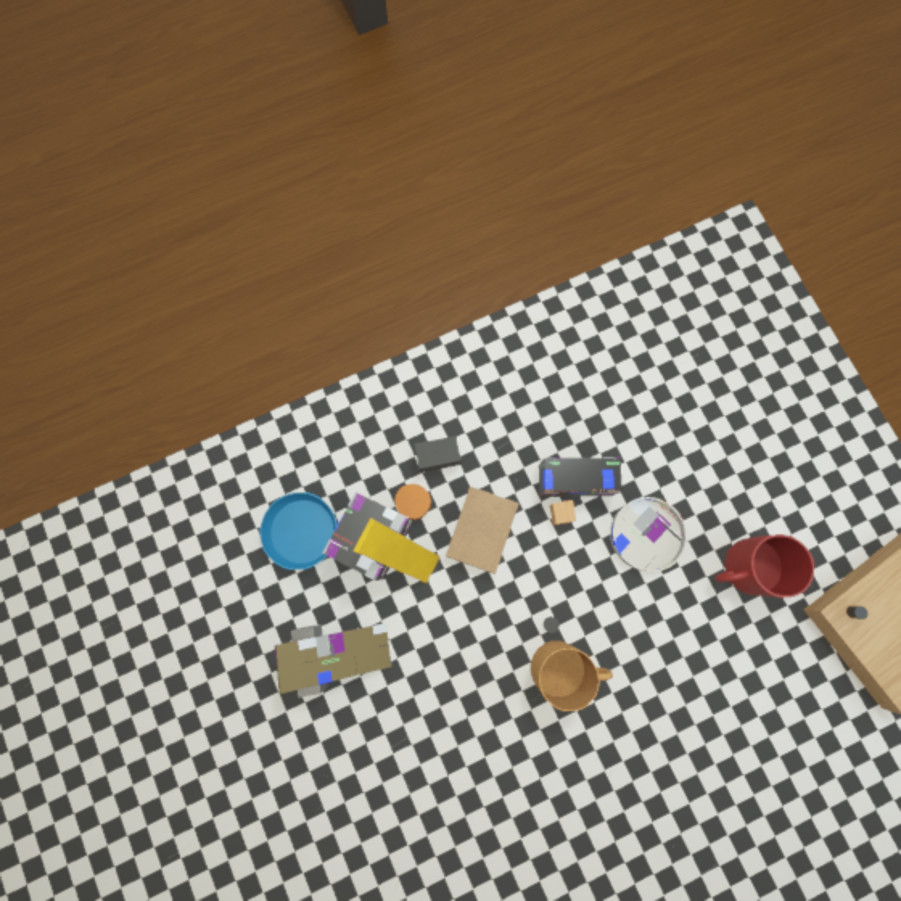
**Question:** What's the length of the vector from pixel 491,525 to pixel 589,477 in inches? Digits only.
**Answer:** 7

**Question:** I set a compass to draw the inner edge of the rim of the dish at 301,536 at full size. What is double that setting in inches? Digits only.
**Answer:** 5

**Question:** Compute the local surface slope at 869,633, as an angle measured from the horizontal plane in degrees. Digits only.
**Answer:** 0

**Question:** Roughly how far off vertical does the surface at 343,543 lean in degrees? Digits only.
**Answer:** 90

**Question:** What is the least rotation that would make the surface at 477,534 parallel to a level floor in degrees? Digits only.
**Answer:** 0

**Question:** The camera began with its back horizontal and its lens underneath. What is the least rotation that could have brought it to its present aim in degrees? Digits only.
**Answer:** 11

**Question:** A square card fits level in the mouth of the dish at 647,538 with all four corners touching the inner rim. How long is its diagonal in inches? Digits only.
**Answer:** 4

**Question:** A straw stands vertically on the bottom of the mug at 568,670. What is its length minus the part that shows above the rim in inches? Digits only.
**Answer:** 4

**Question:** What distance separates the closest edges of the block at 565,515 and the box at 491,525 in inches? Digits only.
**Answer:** 2

